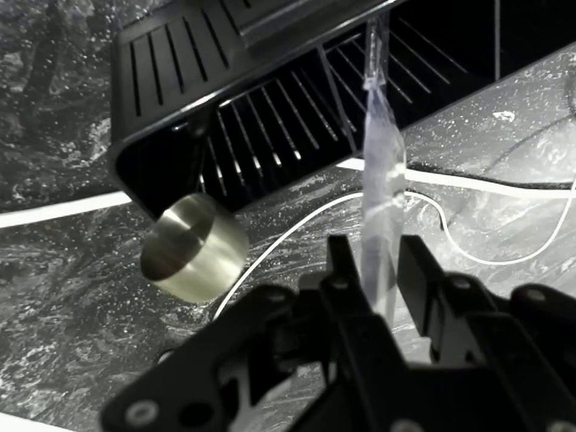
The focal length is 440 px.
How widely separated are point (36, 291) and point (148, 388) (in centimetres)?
35.0

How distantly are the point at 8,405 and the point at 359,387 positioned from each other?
0.539m

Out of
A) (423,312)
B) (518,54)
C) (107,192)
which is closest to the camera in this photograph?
(423,312)

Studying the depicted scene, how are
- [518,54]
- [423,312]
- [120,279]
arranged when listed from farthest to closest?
[120,279]
[518,54]
[423,312]

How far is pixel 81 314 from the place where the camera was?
1.363ft

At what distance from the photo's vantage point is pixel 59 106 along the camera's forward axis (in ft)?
0.923

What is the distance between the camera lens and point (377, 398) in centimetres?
7.5

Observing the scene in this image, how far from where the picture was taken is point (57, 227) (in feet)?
1.122

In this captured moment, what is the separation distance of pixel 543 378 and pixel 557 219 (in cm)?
54.0

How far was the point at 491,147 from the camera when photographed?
16.56 inches

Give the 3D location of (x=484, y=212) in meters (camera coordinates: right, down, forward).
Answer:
(0.219, -0.004, 0.487)

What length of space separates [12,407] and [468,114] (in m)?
0.555

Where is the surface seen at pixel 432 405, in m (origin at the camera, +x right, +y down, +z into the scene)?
(0.025, 0.033, 0.076)

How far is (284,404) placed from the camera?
67.4cm

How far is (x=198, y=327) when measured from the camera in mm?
480

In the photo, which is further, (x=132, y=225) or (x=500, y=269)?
(x=500, y=269)

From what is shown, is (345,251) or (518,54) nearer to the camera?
(345,251)

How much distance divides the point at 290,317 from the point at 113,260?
0.997 feet

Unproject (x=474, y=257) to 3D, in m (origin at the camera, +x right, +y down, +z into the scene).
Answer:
(0.231, 0.051, 0.542)

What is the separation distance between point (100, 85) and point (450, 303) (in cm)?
25.3

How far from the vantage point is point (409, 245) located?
0.158 metres

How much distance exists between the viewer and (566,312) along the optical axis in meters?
0.111

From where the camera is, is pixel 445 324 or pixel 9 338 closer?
pixel 445 324
